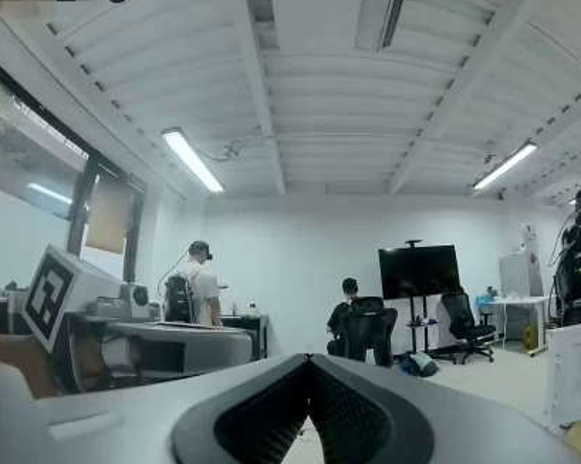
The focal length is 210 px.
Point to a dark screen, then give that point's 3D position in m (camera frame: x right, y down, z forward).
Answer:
[415,273], at (1.755, 0.556, 2.679)

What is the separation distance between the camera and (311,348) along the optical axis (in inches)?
111.85

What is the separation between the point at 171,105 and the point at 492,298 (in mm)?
5134

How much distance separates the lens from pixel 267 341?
292.2cm

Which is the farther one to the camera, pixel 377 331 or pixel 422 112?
pixel 422 112

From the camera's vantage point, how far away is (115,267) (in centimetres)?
235.5

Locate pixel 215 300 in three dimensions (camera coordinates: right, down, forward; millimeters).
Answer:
(-609, 533, 1631)

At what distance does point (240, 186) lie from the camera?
11.929 ft

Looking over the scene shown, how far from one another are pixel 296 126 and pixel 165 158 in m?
1.87

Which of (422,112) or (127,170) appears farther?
(127,170)

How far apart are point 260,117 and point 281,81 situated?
1.259 feet

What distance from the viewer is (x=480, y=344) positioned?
7.500ft

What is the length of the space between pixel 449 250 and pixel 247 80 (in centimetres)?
332.8

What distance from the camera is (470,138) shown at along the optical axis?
2.20 meters

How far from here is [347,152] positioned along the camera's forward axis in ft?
9.22

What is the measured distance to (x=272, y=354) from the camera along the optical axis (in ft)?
9.42

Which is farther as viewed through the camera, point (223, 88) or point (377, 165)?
point (377, 165)

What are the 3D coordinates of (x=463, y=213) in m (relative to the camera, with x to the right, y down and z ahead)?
(3.124, -0.413, 3.208)
